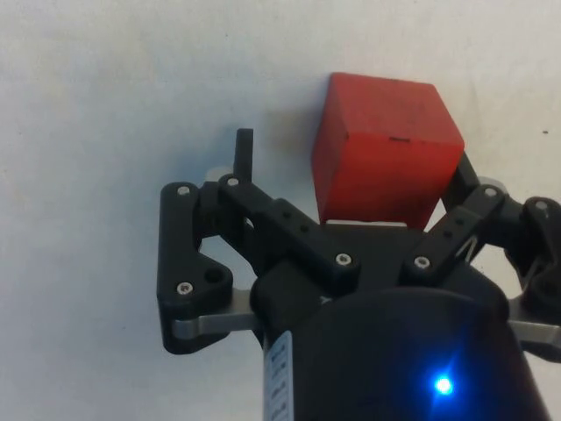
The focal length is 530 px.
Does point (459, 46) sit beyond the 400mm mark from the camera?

No.

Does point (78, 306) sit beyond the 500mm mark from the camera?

No.

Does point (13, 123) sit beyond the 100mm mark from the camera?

Yes.

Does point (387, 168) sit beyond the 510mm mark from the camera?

No.

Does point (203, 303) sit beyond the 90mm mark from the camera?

Yes.

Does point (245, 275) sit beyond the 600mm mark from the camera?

No.

